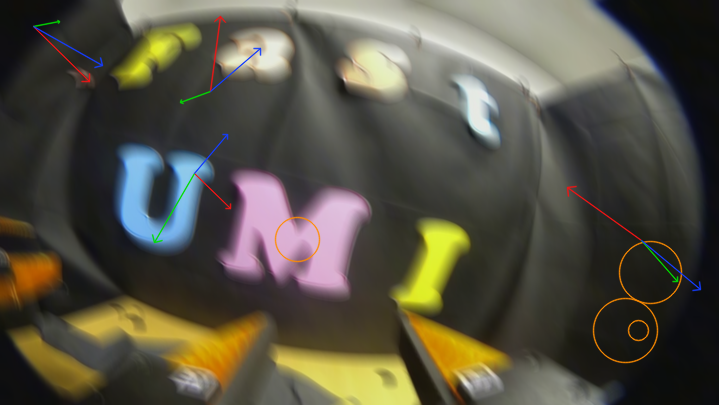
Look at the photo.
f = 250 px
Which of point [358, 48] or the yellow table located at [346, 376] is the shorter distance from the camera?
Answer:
the yellow table located at [346, 376]
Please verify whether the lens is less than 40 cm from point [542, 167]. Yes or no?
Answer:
no
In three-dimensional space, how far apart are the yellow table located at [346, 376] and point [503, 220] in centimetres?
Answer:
74.5 cm
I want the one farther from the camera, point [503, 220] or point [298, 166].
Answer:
point [503, 220]
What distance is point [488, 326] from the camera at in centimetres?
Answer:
71.9 cm
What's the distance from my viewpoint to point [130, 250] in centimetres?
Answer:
50.5 cm
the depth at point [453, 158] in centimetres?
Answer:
71.0 cm
